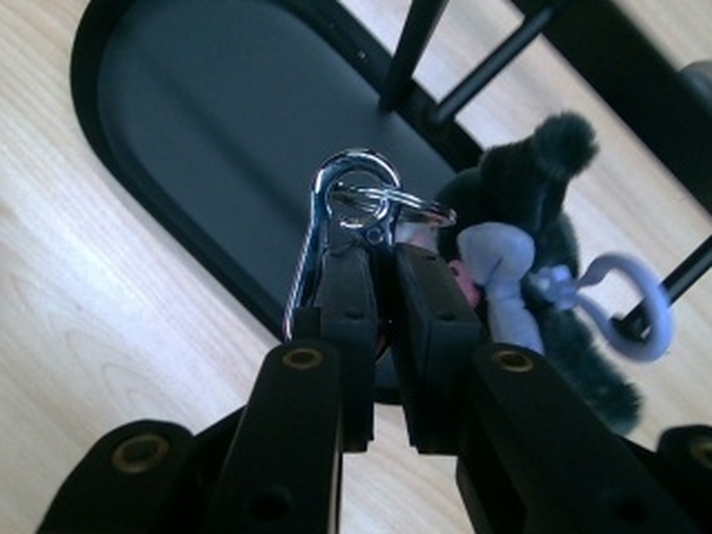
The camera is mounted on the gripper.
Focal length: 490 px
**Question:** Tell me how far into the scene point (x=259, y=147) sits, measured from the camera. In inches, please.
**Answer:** Approximately 11.3 inches.

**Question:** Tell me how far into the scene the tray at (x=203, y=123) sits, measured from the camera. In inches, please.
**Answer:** Approximately 11.2 inches.

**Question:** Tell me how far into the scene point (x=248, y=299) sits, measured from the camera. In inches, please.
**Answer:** Approximately 11.3 inches.

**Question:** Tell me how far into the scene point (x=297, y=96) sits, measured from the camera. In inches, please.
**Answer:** Approximately 11.3 inches.

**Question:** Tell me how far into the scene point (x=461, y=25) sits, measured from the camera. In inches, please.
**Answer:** Approximately 11.6 inches.

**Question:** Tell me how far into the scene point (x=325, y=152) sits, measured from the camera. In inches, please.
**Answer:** Approximately 11.4 inches.

